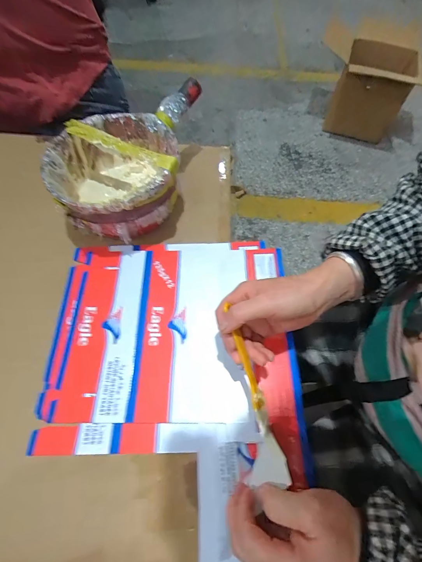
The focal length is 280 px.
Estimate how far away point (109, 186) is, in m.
0.39
